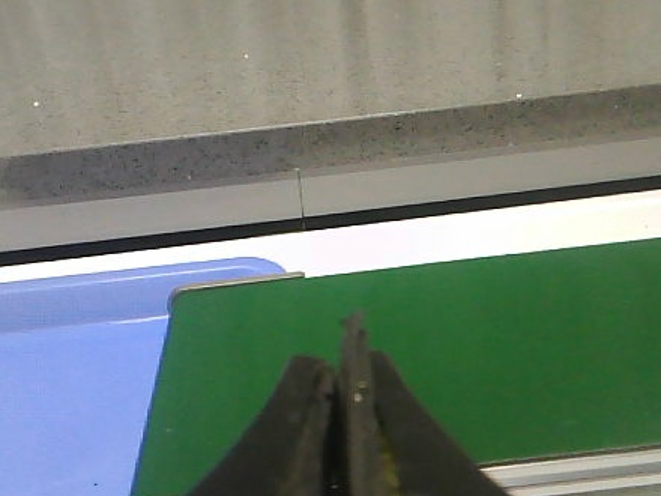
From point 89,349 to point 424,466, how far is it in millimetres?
460

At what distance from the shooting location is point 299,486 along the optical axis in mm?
79

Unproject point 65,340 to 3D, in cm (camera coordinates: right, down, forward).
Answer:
(-18.4, 6.4, 51.7)

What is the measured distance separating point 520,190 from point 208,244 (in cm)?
26.5

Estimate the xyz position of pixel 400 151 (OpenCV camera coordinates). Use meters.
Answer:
(0.056, -0.078, 0.586)

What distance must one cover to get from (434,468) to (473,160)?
20.94 inches

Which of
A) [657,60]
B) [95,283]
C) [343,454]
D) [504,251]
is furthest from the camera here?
[657,60]

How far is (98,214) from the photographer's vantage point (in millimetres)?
603

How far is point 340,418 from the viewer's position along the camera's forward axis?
0.10m

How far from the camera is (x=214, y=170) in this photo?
0.59m

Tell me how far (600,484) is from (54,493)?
0.910ft

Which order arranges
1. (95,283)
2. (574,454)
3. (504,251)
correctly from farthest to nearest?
(504,251) > (95,283) > (574,454)

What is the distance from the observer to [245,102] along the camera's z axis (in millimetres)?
623

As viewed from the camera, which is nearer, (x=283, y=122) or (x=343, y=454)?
(x=343, y=454)

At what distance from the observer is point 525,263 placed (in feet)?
1.39

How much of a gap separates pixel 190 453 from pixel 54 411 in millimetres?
167

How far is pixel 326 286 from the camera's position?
42.7 cm

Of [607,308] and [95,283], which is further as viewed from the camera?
[95,283]

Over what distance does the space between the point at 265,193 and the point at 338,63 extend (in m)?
0.17

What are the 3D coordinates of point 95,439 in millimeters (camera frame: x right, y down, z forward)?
(-136, 111, 433)

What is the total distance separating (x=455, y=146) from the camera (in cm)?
58.6

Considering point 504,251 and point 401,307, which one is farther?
point 504,251

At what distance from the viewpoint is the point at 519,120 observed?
57.6 centimetres
